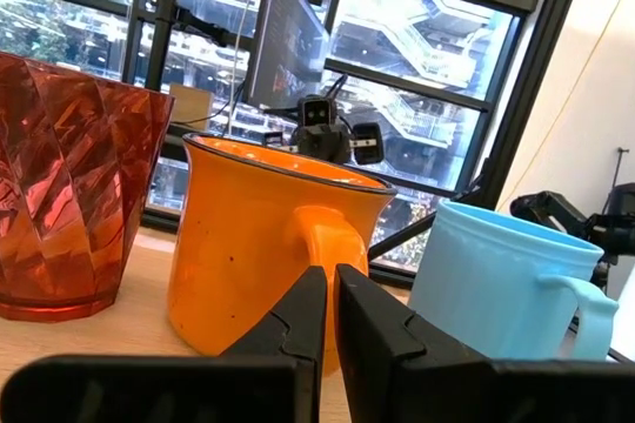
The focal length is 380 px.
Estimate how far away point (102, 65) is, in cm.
322.4
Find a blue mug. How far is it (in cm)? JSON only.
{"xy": [501, 288], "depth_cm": 18.5}
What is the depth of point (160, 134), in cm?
18.5
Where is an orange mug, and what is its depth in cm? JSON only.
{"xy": [282, 209], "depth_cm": 14.9}
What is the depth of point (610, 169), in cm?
292.5
